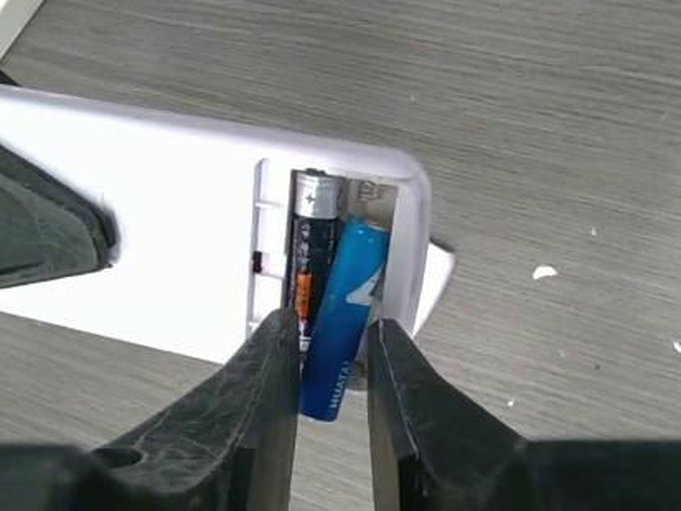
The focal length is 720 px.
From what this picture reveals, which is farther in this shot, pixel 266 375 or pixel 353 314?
pixel 353 314

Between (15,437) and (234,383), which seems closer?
(234,383)

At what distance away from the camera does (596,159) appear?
0.995 feet

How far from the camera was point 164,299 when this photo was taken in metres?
0.159

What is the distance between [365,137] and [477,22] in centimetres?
7.1

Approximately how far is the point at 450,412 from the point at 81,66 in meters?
0.337

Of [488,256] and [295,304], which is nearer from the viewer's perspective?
[295,304]

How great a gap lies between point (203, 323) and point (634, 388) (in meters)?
0.226

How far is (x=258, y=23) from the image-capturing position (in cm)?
33.9

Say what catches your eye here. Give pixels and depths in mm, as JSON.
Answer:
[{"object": "blue cylindrical battery", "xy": [342, 318], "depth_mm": 145}, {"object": "white plastic remote control", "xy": [139, 234], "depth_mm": 154}]

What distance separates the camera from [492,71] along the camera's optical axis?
0.311 meters

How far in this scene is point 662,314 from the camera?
0.305 meters

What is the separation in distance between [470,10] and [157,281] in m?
0.213

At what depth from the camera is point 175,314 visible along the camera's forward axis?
0.524 ft

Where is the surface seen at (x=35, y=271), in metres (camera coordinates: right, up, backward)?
(-0.066, -0.003, -0.154)

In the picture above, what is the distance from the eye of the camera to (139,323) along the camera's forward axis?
163 millimetres

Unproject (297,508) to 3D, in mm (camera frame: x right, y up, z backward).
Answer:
(-22, -131, -370)

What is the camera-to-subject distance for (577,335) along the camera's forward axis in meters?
0.316
